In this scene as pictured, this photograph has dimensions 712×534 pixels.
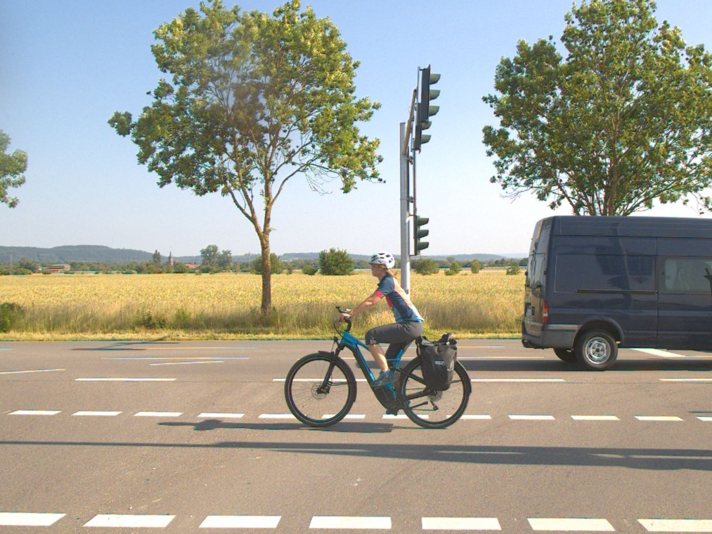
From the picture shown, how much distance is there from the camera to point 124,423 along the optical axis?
8631 millimetres

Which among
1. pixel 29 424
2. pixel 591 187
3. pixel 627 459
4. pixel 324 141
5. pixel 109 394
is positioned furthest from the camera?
pixel 591 187

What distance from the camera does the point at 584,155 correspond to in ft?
105

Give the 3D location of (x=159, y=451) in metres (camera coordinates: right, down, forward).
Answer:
(-1.72, 1.54, 7.37)

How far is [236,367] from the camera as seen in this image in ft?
48.8

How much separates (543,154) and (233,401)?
86.1ft

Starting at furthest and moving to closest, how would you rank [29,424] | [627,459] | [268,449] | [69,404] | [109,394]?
1. [109,394]
2. [69,404]
3. [29,424]
4. [268,449]
5. [627,459]

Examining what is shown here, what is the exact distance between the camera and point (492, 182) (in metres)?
35.4

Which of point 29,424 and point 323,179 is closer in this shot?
point 29,424

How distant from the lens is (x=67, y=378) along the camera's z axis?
1311 centimetres

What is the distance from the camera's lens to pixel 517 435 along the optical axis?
7.87m

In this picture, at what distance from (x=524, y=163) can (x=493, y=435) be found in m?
31.1

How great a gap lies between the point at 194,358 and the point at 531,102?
24.1m

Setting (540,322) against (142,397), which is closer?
(142,397)

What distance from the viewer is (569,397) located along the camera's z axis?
1054 centimetres

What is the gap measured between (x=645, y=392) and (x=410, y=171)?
14880 millimetres

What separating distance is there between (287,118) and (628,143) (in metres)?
14.6

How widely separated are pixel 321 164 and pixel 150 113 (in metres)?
6.71

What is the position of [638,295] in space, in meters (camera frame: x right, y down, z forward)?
(4.83, 0.46, 14.01)

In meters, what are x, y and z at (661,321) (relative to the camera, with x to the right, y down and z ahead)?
(5.23, 0.89, 13.97)

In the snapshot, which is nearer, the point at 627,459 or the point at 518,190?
the point at 627,459

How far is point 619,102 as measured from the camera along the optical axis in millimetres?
34608

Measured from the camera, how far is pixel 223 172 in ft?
120
